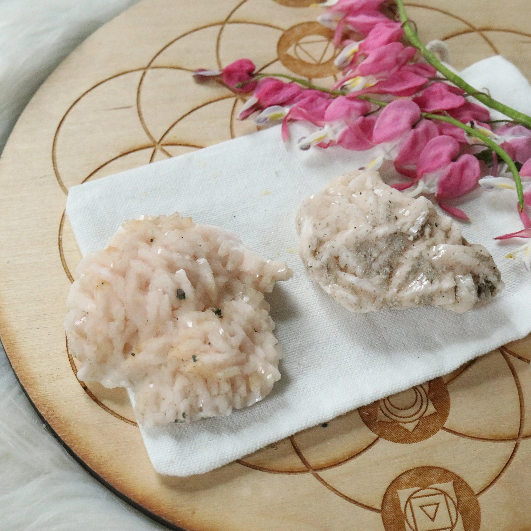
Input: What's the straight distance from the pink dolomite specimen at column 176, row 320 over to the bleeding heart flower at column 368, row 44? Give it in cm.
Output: Roughly 13.7 cm in a straight line.
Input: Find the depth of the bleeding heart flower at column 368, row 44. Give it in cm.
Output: The depth is 30.6 cm.
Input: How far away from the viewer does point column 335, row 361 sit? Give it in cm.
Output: The depth is 26.2 cm.
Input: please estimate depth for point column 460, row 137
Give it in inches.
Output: The depth is 11.4 in.
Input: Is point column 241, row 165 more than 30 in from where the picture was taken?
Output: No.
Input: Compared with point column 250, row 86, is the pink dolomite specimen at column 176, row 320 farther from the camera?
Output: No.
